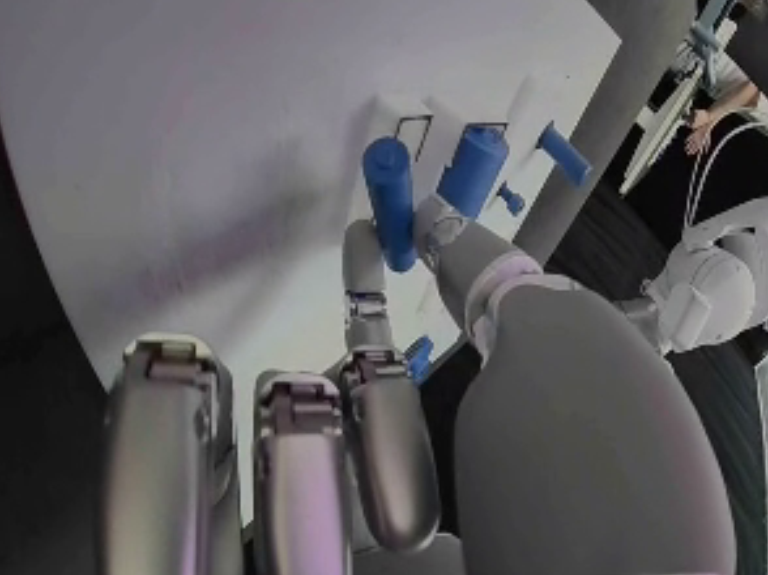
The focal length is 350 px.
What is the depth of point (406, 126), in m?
0.123
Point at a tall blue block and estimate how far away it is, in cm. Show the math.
Pixel: (468, 173)
Opposite edges: (456, 157), (498, 178)
Apparent size = √((498 - 456)² + (178 - 157)²) = 47 px
True size ≈ 2.2 cm
Distance from the camera = focal length · true size / apparent size = 350 · 2.2 / 47 = 16.4 cm
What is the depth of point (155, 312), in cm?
9.7
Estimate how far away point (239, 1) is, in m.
0.063
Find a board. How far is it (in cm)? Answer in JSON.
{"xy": [207, 53], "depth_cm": 6.5}
